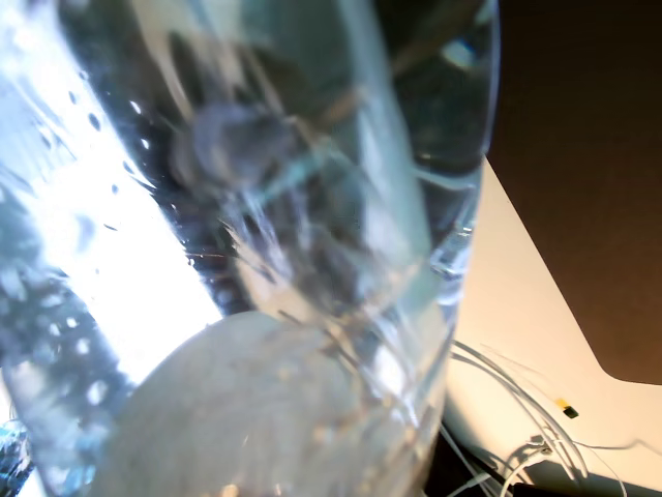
Tell me the distance from the viewpoint to point column 604, row 146. Tell me briefly. Answer: That's 15.7 centimeters.
What is the distance between the camera and point column 571, row 276? Tell me briefly. Answer: Depth: 19.9 centimeters.
Point column 476, row 274 is how far from the camera? Tell me briefly. Answer: Depth: 23.6 centimeters.
